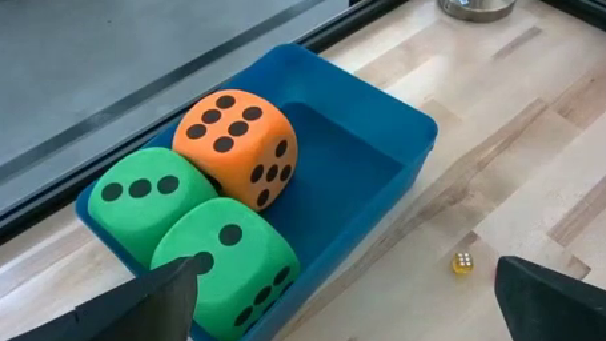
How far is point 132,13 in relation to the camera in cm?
214.0

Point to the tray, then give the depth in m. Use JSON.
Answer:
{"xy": [340, 167], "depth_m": 0.424}

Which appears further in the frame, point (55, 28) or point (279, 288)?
point (55, 28)

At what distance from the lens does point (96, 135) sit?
1.679 m

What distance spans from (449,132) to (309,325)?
9.47 inches

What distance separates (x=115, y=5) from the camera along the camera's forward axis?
219.6cm

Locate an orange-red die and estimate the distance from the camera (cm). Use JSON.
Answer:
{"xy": [236, 147], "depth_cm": 33.9}

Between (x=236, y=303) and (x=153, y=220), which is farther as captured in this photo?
(x=153, y=220)

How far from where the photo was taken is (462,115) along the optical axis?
1.484 feet

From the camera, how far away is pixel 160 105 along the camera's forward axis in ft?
5.713

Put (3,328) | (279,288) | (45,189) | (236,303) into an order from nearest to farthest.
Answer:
(236,303) → (279,288) → (3,328) → (45,189)

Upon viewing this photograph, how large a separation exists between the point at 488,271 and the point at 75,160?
161.0 centimetres

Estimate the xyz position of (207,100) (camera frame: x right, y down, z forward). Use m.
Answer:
(-0.082, -0.059, 0.375)

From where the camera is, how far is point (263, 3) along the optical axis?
6.922ft

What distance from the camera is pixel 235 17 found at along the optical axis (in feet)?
6.740

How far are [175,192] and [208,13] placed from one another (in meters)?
1.958

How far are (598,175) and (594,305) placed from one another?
0.392 metres

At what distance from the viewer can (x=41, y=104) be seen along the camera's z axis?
5.933 feet

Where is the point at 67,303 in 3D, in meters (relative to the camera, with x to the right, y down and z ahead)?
(-0.201, 0.113, 0.363)
